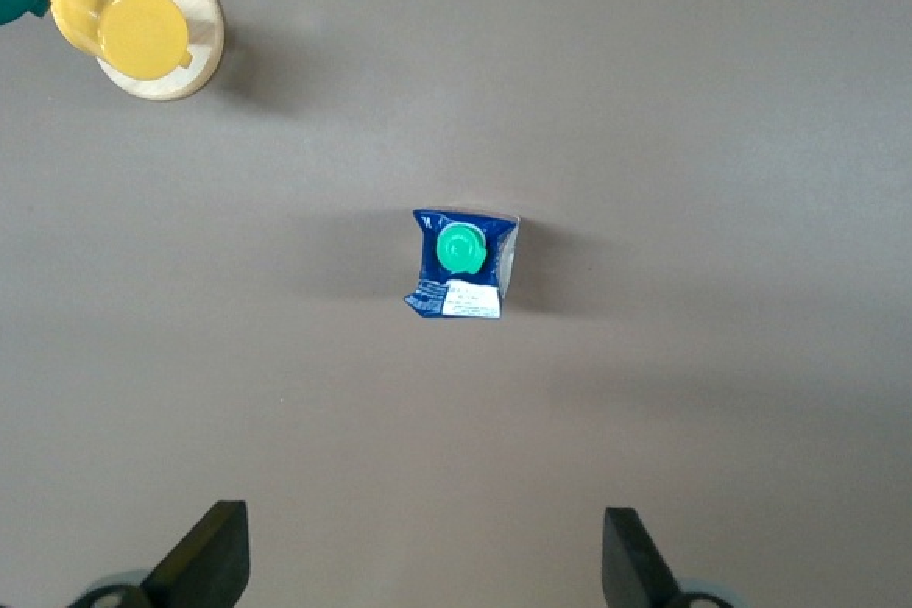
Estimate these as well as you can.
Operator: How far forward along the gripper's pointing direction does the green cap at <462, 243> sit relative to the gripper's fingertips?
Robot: 23.7 centimeters.
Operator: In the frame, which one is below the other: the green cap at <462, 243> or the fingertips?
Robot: The fingertips.
